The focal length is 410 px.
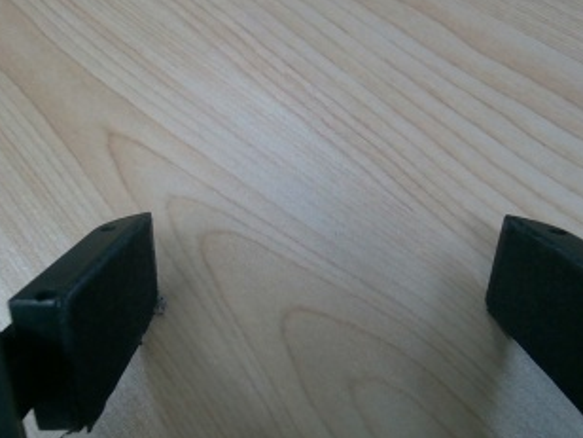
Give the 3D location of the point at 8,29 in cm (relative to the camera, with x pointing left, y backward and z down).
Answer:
(10.2, -14.5, -6.8)

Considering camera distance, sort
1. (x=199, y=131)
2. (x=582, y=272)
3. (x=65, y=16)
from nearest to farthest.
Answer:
(x=582, y=272) → (x=199, y=131) → (x=65, y=16)

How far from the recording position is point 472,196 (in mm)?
114

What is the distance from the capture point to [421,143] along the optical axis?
0.123 meters

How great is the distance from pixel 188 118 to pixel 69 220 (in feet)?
0.149

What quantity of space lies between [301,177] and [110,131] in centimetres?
6.0

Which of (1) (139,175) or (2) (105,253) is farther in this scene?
(1) (139,175)

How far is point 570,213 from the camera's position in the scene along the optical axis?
4.42 inches

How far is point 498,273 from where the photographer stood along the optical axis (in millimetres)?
87

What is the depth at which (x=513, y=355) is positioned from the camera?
0.310 feet

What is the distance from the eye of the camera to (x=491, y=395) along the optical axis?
0.297ft

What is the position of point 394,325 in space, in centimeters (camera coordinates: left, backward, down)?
(-2.4, -9.7, 2.5)

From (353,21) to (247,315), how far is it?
111 mm

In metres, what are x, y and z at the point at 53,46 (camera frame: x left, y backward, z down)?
(0.083, -0.141, -0.060)

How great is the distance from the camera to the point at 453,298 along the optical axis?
3.96 inches

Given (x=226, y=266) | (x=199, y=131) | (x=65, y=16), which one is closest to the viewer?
(x=226, y=266)

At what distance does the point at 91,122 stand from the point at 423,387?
11.8cm

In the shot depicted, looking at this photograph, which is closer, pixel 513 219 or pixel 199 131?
pixel 513 219

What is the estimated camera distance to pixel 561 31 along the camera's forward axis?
0.482 feet

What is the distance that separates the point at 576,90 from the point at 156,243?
138mm

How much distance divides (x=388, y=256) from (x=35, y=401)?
8.0 cm

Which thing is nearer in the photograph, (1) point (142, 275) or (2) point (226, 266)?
(1) point (142, 275)

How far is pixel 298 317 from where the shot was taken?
0.321 ft
